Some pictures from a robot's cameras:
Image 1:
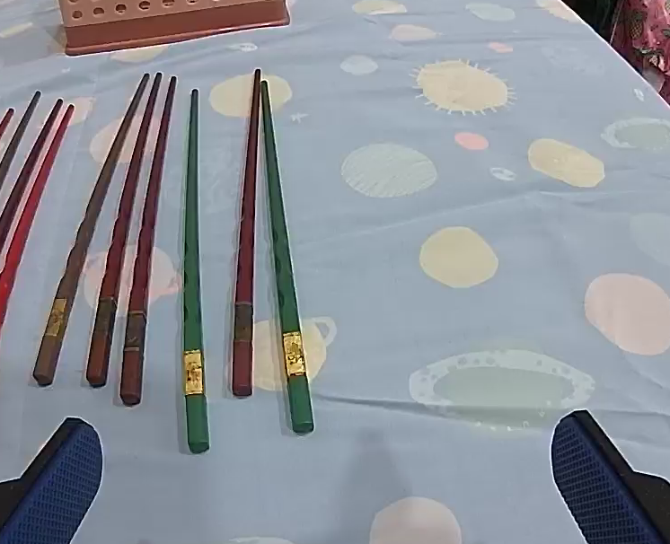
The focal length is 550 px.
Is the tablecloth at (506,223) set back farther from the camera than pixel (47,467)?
Yes

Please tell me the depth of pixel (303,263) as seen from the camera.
24.4cm

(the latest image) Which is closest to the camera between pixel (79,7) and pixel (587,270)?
Pixel (587,270)

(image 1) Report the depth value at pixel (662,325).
22.0cm

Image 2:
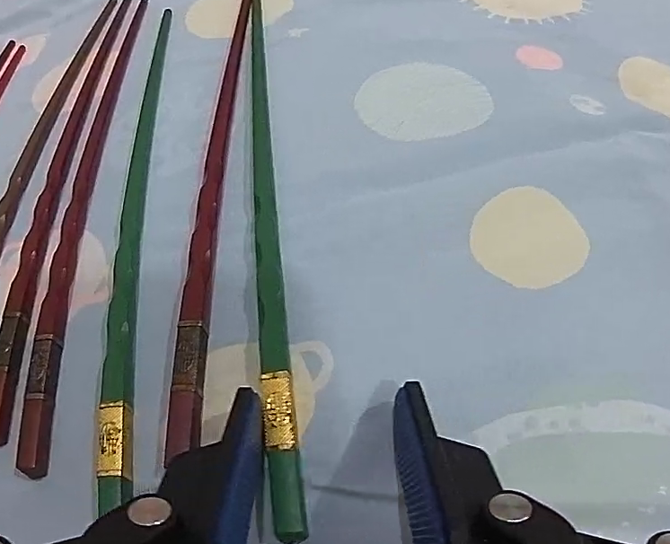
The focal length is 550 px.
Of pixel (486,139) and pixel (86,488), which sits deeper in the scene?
Pixel (486,139)

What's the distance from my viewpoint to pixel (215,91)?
20.5cm

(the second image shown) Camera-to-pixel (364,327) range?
14.3cm

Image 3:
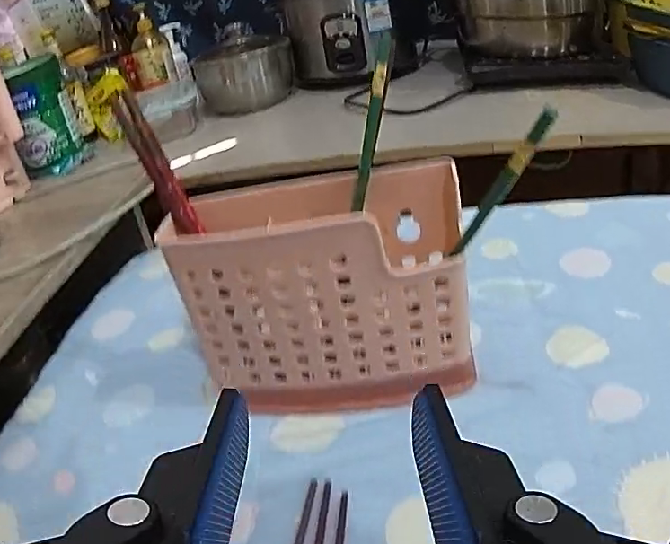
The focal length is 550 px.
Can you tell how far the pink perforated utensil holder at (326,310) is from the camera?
33.7cm

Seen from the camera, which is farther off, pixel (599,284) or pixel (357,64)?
Pixel (357,64)

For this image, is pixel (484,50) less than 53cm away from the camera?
No

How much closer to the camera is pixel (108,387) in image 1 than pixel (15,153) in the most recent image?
55.4cm

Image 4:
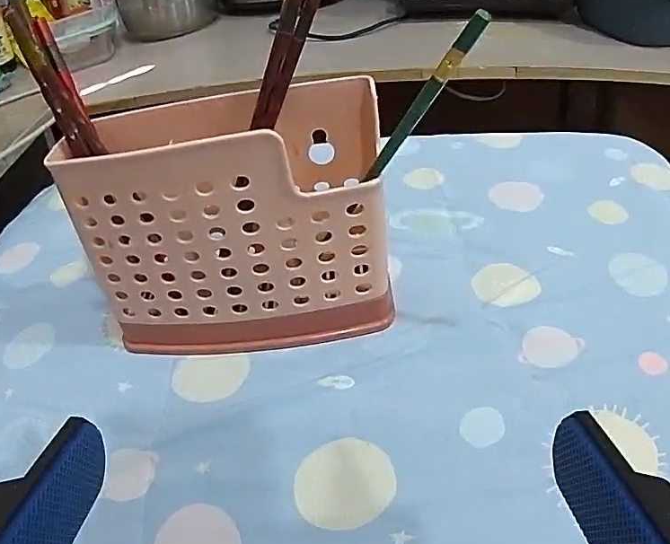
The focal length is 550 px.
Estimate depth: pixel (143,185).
27.8cm

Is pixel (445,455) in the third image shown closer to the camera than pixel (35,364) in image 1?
Yes

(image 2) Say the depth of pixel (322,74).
20.5cm

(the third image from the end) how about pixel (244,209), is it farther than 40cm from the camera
No

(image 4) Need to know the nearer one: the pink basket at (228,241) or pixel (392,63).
The pink basket at (228,241)

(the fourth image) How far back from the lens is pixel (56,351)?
36.7cm

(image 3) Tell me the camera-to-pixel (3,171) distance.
71.4cm

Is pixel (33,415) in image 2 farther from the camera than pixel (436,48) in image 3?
No

